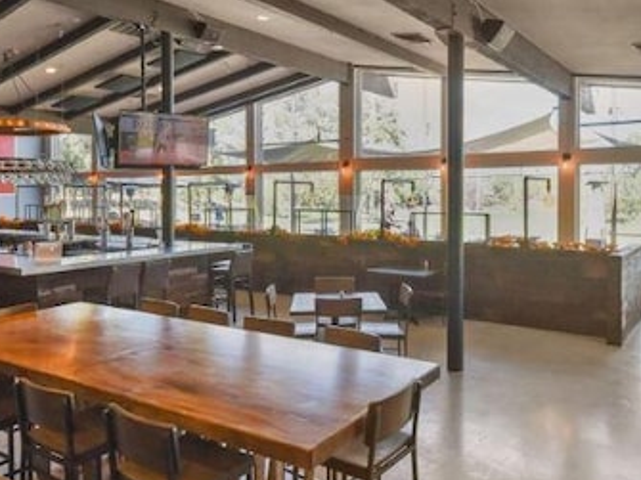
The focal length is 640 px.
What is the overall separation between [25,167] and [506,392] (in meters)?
7.15

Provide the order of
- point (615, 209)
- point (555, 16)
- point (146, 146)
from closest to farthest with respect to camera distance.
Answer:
point (555, 16), point (146, 146), point (615, 209)

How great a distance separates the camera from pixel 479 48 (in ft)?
20.1

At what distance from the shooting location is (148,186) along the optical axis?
49.1 feet

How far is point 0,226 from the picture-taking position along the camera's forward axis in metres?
13.3

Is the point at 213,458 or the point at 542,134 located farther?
the point at 542,134

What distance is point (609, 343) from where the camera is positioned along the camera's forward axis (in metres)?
6.84

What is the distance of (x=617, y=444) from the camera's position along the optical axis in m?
4.20

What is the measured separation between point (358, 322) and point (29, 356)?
263 centimetres

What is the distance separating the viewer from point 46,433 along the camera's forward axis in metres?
2.97

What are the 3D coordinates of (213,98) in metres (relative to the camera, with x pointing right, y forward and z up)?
(-2.28, 13.53, 3.03)

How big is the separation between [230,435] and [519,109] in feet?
31.2

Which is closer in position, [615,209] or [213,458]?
[213,458]

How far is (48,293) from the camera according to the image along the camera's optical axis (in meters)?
6.45

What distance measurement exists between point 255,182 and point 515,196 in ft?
18.2

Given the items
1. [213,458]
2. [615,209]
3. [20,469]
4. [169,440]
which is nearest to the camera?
[169,440]

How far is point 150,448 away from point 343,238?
22.8 feet

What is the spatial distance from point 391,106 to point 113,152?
608cm

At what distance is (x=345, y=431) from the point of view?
2273mm

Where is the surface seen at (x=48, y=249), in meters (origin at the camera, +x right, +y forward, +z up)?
(-2.88, 6.93, -0.09)

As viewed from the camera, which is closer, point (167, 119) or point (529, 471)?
point (529, 471)

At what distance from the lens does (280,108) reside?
13.5 m

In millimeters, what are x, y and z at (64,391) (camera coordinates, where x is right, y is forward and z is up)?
(-1046, 2722, -610)
